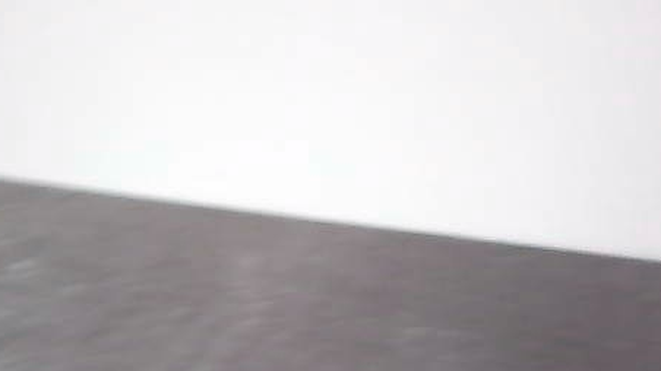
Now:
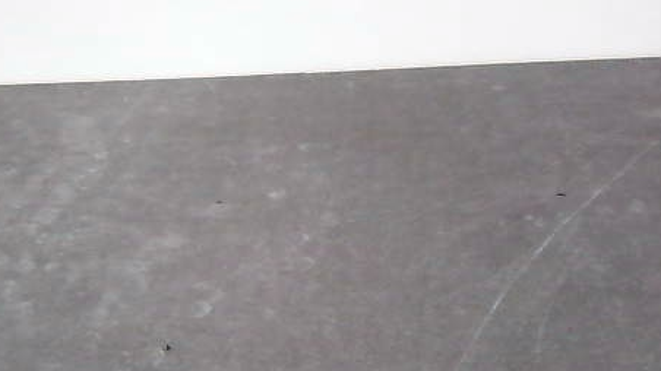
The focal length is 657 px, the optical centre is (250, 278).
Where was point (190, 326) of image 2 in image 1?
out of view
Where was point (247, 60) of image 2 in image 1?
[408, 217]
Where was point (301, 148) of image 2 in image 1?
[451, 335]
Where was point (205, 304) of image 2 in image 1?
out of view
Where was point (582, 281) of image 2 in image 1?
out of view
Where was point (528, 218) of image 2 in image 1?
out of view
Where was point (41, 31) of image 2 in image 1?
[225, 165]
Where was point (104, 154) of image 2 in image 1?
[265, 304]
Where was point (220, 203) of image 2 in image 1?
out of view
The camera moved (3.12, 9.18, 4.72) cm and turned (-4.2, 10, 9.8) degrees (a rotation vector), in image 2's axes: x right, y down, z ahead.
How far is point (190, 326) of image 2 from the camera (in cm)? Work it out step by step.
Match in image 1: out of view, so can't triangulate
Depth by eye ~ 34.6 cm
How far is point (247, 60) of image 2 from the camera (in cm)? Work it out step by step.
Match in image 1: (408, 217)
Lens distortion: small
Without the rotation = (408, 217) rotated by (4.2, -10, -9.8) degrees = (275, 154)
Parallax in y = 154 - 60 = 94 px
Pixels from centre = 154 - 278 = -124 px
Depth = (focal length * move down - pixels from centre * move ahead) / parallax = (657 * 9.18 - (-124) * 4.72) / 94 = (6031.26 - (-585.28)) / 94 = 6616.54 / 94 = 70.4 cm
